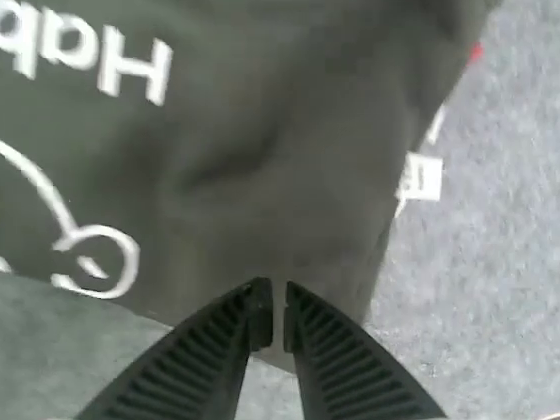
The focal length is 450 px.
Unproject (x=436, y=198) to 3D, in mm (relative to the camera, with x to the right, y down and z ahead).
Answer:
(85, -6, 241)

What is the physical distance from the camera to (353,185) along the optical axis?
8.03 inches

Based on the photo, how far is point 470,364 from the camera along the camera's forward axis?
0.880 ft

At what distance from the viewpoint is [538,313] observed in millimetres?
273

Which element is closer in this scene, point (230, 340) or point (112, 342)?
point (230, 340)

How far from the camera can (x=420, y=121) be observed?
0.698ft

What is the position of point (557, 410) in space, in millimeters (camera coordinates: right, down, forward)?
(187, 135, 292)

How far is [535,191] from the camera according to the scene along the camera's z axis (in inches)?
10.02

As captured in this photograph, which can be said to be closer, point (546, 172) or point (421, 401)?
point (421, 401)

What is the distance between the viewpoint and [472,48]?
220 mm

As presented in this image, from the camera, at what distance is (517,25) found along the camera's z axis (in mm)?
232

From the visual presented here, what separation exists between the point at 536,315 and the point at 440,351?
68mm

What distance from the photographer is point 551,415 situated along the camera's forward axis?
29.2cm

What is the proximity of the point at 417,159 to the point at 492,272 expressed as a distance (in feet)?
0.282

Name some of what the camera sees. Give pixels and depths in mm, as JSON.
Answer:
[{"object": "white clothing tag", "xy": [418, 178], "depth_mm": 237}]

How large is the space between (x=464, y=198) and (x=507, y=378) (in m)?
0.125

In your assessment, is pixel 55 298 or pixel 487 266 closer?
pixel 55 298

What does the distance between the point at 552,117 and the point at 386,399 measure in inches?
8.92
